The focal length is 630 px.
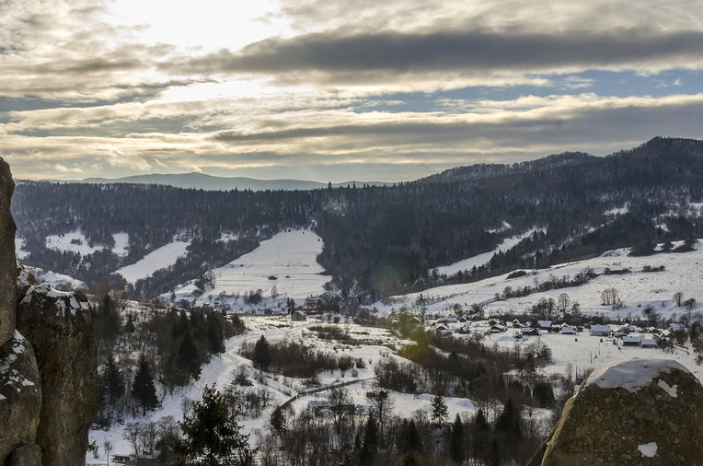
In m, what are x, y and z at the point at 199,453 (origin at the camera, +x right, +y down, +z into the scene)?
(-7.66, 11.04, 31.86)

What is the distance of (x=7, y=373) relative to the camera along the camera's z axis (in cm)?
1851

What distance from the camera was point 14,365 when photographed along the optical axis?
18820 mm

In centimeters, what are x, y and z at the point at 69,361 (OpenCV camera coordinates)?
(-948, 429, 2121)

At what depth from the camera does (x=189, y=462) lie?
3233cm

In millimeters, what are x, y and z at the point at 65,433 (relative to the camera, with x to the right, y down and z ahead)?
(-9453, 6600, 20927)

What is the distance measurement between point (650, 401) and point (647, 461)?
1100mm

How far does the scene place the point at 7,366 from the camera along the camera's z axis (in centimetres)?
1865

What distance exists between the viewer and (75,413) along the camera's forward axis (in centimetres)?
2150

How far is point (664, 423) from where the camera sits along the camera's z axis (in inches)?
474

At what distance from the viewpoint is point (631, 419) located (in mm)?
12132

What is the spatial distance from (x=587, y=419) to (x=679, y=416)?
65.3 inches

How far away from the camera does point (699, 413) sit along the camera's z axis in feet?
40.8

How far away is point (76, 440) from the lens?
21609 millimetres

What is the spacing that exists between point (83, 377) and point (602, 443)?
16970 millimetres
